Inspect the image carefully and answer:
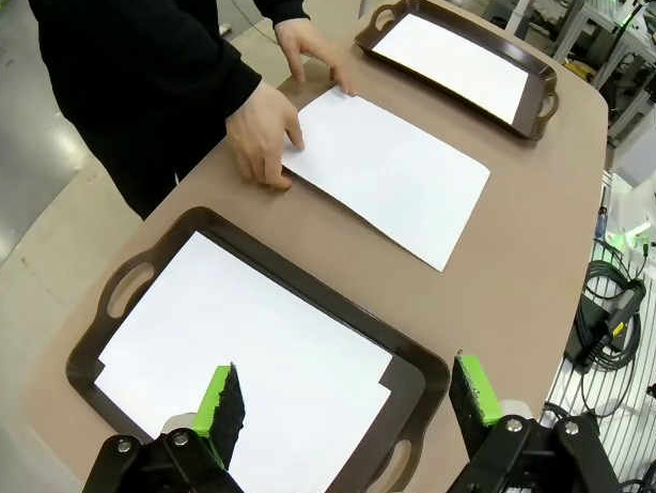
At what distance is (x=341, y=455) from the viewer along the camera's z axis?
15.66 inches

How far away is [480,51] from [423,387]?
27.10 inches

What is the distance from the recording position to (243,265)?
1.569 feet

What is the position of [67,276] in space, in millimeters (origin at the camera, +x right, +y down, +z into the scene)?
(-1043, 120, 1303)

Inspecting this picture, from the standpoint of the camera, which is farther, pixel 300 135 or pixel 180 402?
pixel 300 135

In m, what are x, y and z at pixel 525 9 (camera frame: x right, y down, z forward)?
(1.046, -1.252, 1.579)

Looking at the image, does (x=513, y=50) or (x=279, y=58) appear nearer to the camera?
(x=513, y=50)

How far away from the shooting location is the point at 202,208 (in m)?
0.479

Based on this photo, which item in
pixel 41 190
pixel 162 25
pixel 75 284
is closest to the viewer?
pixel 162 25

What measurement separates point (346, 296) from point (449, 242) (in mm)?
169

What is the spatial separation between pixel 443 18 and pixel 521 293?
0.635 m

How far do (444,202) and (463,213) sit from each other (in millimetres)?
32

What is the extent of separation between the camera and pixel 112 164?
734 mm

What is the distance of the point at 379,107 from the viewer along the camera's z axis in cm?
61.9

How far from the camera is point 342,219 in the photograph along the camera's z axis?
524 millimetres

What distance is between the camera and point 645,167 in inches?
59.28

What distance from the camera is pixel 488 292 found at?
50.2cm

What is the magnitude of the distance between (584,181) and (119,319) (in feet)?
2.626

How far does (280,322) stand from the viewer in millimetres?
454

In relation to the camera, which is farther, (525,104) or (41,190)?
(41,190)

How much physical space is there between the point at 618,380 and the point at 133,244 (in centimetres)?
91.8

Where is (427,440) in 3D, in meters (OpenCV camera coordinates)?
(0.121, 0.234, 0.417)

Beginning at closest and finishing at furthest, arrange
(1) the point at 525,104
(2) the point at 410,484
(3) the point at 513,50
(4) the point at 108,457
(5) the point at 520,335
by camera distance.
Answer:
(4) the point at 108,457 < (2) the point at 410,484 < (5) the point at 520,335 < (1) the point at 525,104 < (3) the point at 513,50
